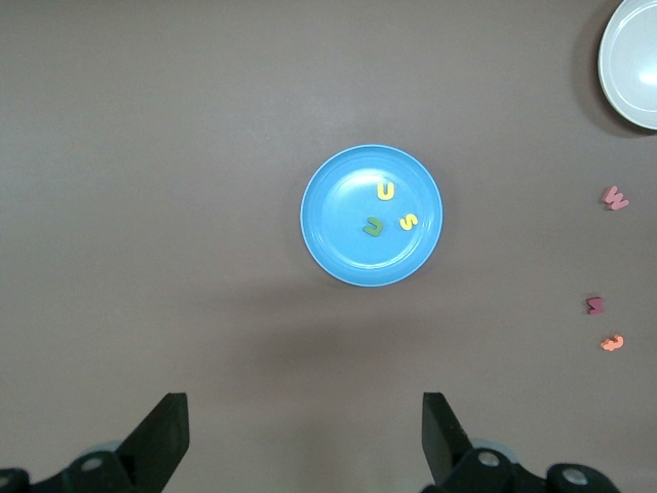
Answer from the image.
How far ahead of the fingertips is the blue plate at [371, 204], measured along the gripper's pointing direction, in inches? Number only. -> 16.3
Is my end effector aligned on the blue plate at [371, 204] inside 2 inches? Return a boolean. -> False
